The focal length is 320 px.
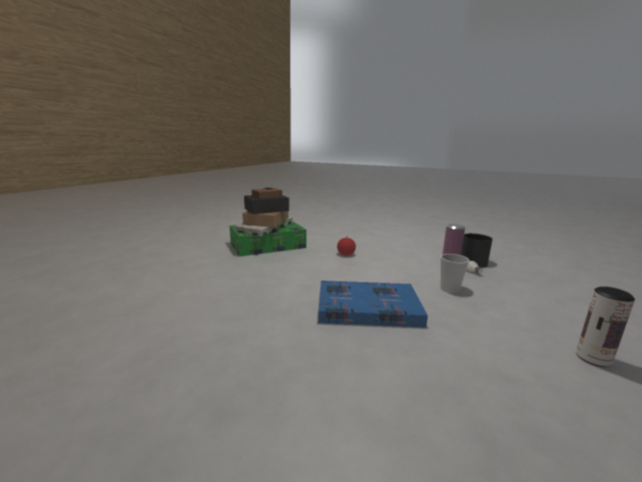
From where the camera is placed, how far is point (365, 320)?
2.226ft

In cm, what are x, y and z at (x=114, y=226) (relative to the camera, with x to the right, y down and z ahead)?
(-86.4, -5.9, 135.6)

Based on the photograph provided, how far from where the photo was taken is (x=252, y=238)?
1054 mm

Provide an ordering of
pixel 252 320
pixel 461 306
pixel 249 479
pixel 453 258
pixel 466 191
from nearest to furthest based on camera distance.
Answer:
pixel 249 479 < pixel 252 320 < pixel 461 306 < pixel 453 258 < pixel 466 191

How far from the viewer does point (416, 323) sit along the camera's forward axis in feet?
2.217

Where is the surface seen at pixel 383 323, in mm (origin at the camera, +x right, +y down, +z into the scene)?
(132, 172, 679)

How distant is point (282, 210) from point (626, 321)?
0.882m

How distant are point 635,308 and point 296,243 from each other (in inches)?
36.46

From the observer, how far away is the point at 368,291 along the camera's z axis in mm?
771

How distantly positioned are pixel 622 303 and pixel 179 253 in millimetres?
1101

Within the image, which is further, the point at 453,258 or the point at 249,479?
the point at 453,258

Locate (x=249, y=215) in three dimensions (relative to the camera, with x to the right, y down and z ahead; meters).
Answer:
(-0.234, -0.083, 1.069)

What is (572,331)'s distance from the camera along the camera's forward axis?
2.221 ft

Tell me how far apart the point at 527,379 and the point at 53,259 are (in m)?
1.259

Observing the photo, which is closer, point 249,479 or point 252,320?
point 249,479

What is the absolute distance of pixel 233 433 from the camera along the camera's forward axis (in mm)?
423

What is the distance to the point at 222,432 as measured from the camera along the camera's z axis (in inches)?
16.70

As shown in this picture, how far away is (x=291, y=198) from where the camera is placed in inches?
83.76

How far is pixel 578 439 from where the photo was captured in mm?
428

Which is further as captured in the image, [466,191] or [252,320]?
[466,191]

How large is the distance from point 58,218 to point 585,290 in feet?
6.588

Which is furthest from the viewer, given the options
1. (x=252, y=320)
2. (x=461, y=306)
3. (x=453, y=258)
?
(x=453, y=258)

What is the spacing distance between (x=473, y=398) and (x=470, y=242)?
0.603 m
